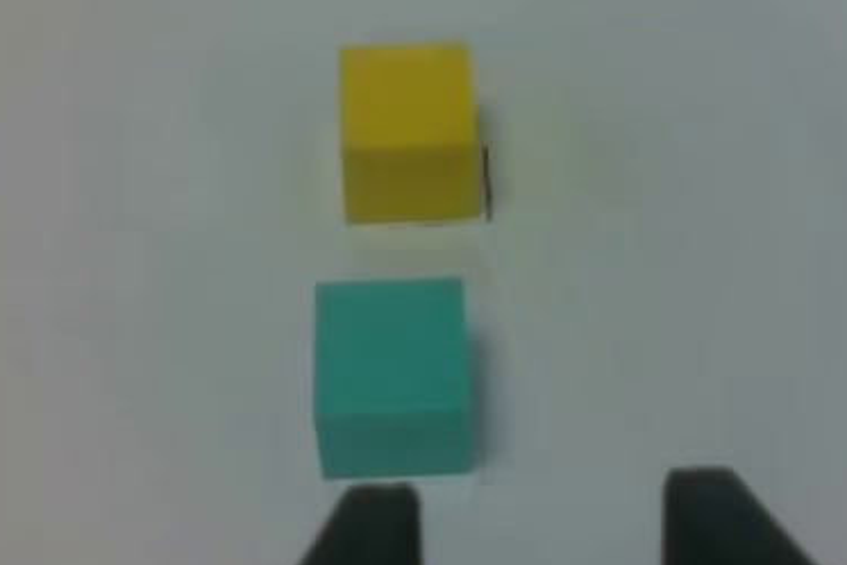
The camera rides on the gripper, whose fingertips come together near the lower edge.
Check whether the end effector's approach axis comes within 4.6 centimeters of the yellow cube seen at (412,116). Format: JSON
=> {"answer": false}
